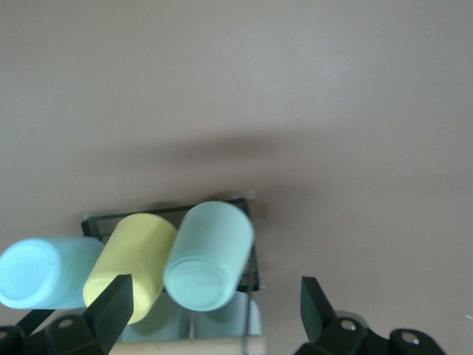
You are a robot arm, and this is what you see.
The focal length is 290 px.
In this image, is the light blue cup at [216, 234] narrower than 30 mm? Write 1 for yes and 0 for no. 0
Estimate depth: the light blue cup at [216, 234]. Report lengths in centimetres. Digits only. 24.4
